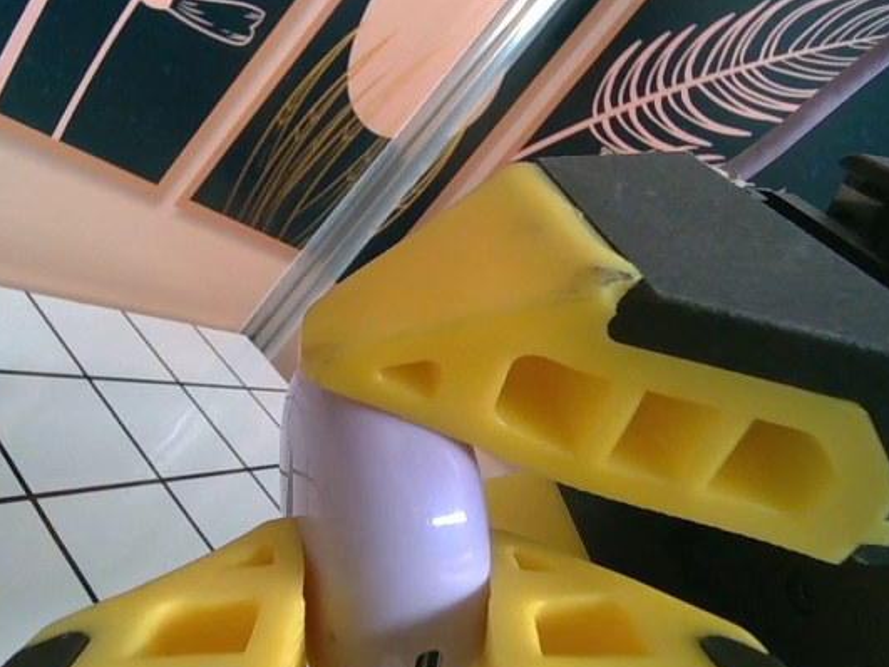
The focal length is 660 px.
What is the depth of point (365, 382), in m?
0.074
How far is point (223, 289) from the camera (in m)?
0.748
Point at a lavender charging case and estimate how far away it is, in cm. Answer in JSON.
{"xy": [387, 537], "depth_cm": 7.1}
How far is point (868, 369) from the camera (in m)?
0.060
